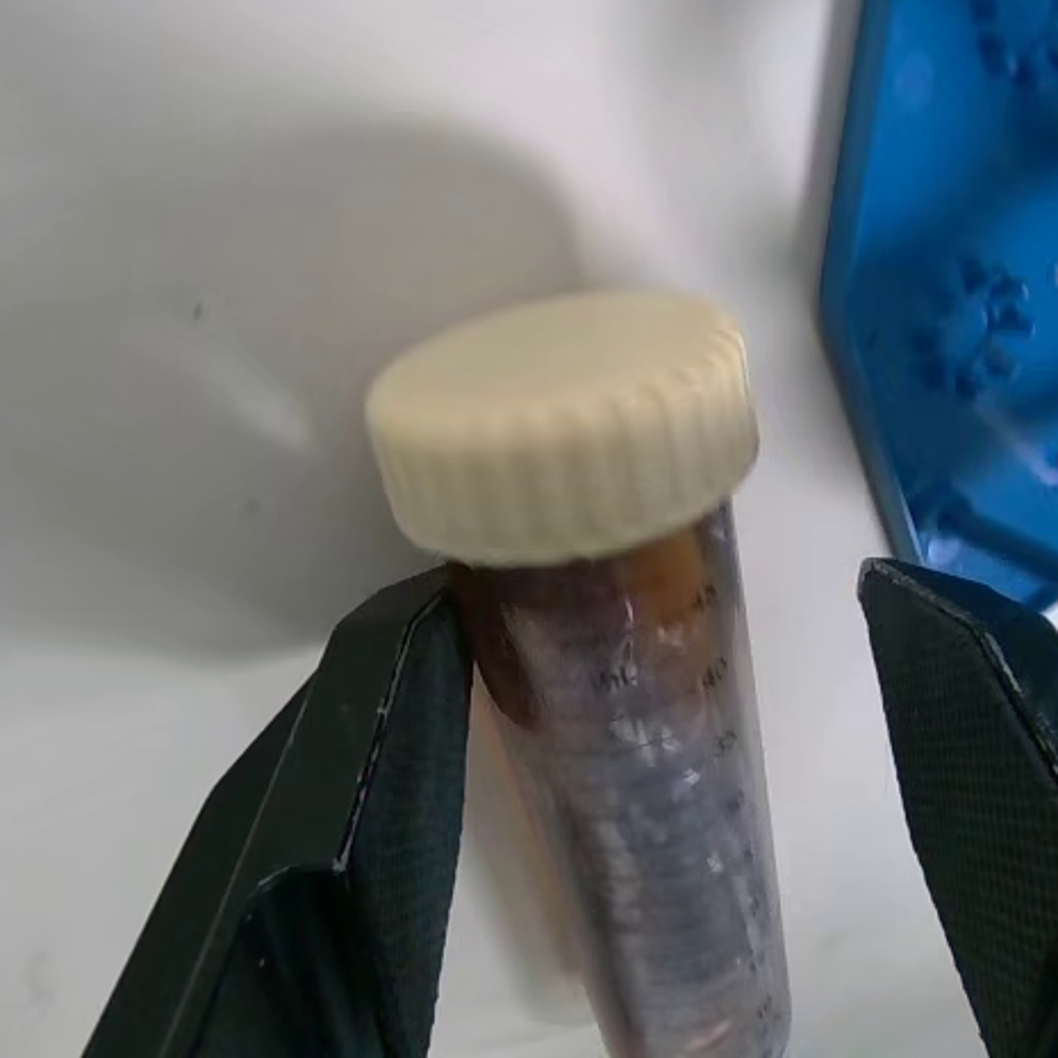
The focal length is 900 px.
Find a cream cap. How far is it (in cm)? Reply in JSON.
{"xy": [563, 426], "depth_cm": 7.6}
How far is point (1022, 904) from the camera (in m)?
0.068
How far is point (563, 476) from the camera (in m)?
0.077
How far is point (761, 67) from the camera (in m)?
0.098
